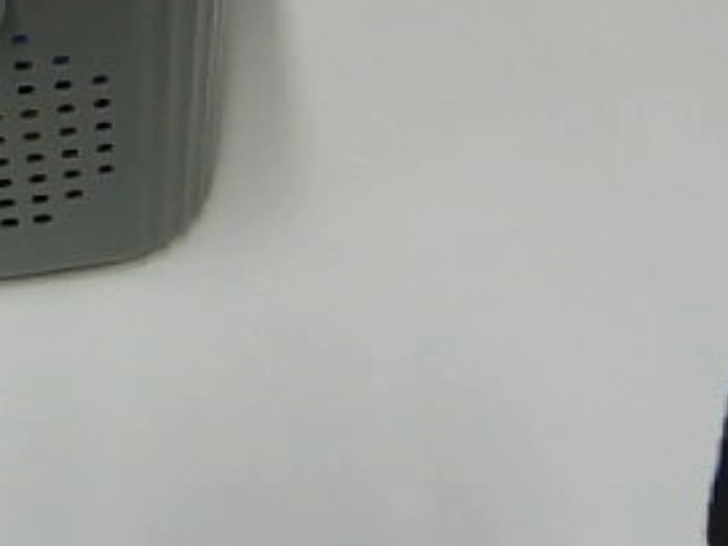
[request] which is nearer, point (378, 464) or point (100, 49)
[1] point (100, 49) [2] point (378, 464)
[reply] [1] point (100, 49)
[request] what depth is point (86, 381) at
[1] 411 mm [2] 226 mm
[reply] [1] 411 mm
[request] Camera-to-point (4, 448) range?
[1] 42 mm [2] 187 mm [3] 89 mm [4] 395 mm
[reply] [4] 395 mm
